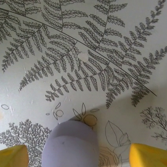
The gripper needs to line up with the lilac charging case at (x=70, y=156); what side-to-side move does that take? In cm, please. Number only. Count right as positive. -0.6
How much more forward travel do the fingers need to be level with the lilac charging case at (x=70, y=156)? In cm, please. Number only. 0.5
Tell me the up/down offset of the lilac charging case at (x=70, y=156) relative to the end effector's line of sight in the wrist image. In cm, please. Number only. Count up as positive. -1.0
